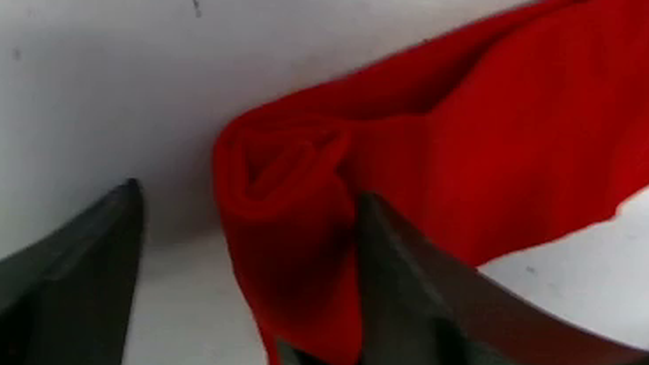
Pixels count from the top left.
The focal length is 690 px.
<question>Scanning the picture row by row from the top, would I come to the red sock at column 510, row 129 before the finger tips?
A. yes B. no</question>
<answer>A</answer>
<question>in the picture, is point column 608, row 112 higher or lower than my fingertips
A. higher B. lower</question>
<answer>A</answer>
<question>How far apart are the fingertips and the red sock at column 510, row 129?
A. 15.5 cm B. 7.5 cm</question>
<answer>B</answer>
